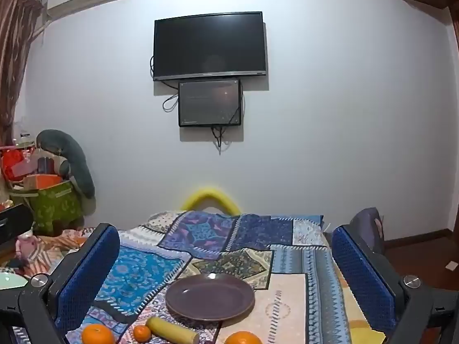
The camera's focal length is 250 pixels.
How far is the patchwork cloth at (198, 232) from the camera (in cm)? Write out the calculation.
Real size: about 19.5 cm
Edge pixels: (172, 225), (227, 241)
Size in the image = sqrt((227 - 172)^2 + (241 - 225)^2) = 57 px
Distance from the camera = focal length * real size / size in the image = 250 * 19.5 / 57 = 85.5 cm
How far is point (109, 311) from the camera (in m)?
0.424
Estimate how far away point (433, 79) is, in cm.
141.2
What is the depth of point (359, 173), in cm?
155.9
